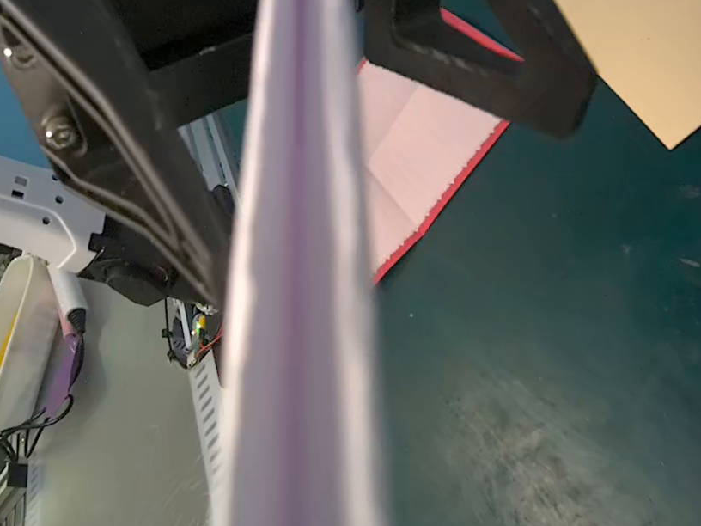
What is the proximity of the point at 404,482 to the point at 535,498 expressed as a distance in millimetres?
82

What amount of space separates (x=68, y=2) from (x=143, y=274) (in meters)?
0.400

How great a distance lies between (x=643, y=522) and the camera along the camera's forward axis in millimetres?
289

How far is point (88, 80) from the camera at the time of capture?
0.324ft

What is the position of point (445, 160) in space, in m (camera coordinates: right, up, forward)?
(0.063, 0.069, 0.408)

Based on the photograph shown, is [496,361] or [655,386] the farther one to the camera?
[496,361]

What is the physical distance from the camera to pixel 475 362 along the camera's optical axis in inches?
14.20

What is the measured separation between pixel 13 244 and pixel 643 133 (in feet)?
1.343

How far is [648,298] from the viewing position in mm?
306

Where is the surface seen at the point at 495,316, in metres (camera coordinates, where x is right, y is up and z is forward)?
(0.081, -0.026, 0.358)

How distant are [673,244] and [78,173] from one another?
27.8 cm

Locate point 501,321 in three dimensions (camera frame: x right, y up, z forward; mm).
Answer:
(84, -28, 355)

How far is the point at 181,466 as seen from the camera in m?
0.532

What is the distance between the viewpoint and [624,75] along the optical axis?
1.105ft

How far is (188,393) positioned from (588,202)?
1.281ft

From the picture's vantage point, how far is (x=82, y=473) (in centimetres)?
66.8

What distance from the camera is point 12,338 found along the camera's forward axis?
2.518 ft

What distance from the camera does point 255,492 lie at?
0.082 m
